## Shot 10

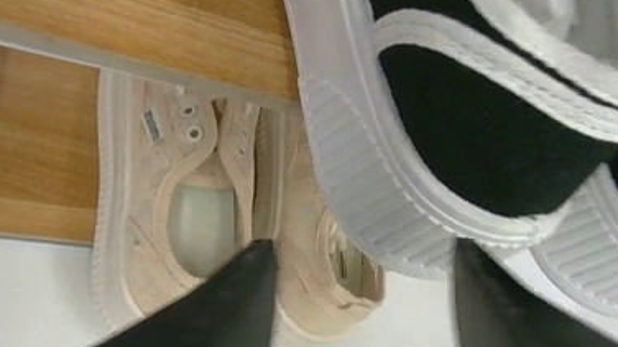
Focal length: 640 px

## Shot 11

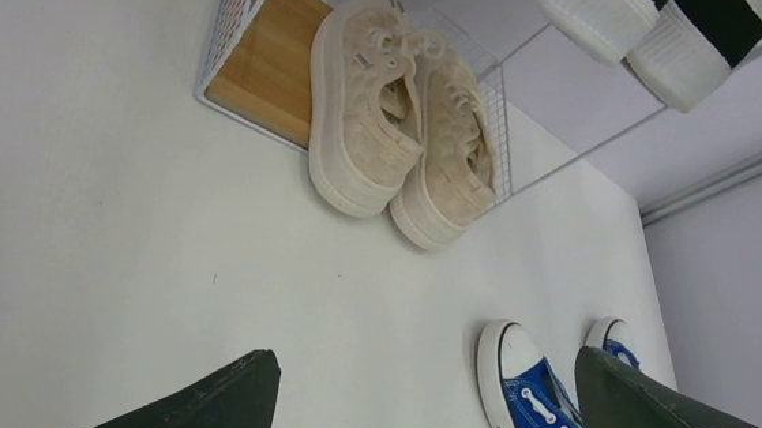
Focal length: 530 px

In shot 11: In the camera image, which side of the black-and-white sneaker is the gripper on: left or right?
Left.
